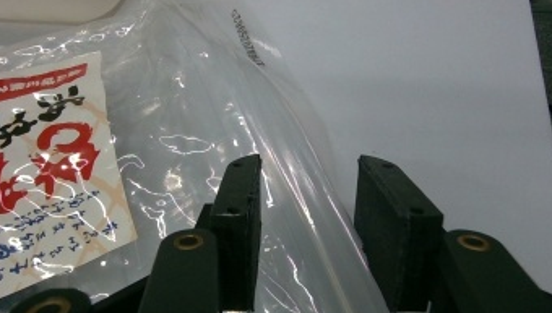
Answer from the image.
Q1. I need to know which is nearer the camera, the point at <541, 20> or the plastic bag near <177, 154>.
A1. the plastic bag near <177, 154>

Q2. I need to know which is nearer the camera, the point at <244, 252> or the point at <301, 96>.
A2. the point at <244, 252>

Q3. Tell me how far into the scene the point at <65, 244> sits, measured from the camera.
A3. 4.8 inches

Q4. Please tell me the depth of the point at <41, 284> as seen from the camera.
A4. 4.7 inches

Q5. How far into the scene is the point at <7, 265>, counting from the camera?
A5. 4.6 inches

